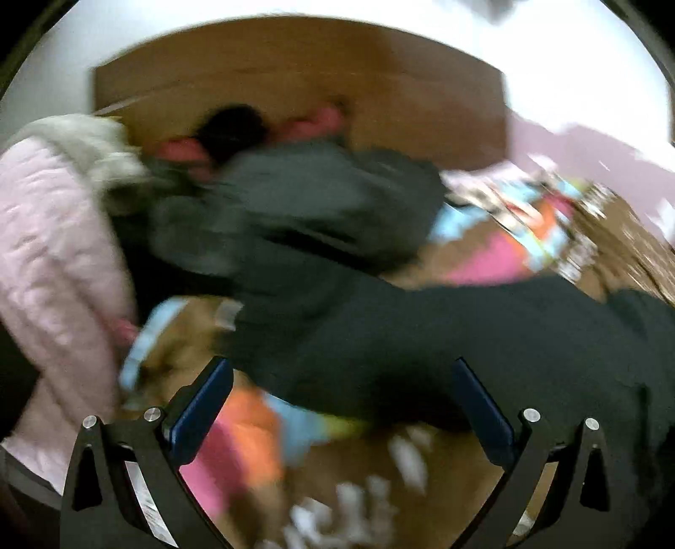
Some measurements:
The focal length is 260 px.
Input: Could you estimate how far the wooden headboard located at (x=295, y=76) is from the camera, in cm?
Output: 42.9cm
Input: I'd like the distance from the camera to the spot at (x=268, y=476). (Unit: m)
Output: 0.148m
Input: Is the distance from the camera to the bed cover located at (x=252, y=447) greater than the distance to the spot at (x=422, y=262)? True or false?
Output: false
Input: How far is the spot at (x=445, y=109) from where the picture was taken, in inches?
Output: 25.1in
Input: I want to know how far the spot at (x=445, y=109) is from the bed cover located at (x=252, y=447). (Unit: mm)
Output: 929mm
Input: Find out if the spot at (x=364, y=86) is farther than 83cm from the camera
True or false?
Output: false
